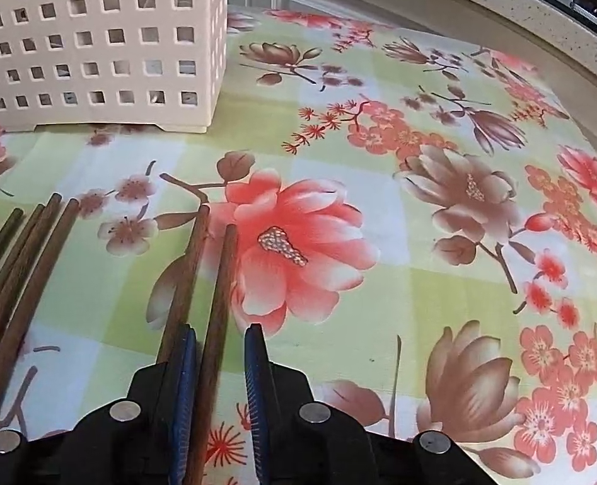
Question: what depth is the spot at pixel (446, 385) at
(Unit: inches)
Answer: Around 5.3 inches.

Question: Tell me the distance between the camera and the spot at pixel (92, 244). (Unit: inches)
Answer: Around 5.8 inches.

Question: How far off is the spot at pixel (500, 298) from whoever took this picture in inches?
Answer: Around 6.5 inches.

Question: quick check: the spot at pixel (164, 463) or the spot at pixel (519, 352) closer to cam?
Answer: The spot at pixel (164, 463).

Question: Which lies at the greater depth: the spot at pixel (164, 443) or the spot at pixel (382, 295)?
Answer: The spot at pixel (382, 295).

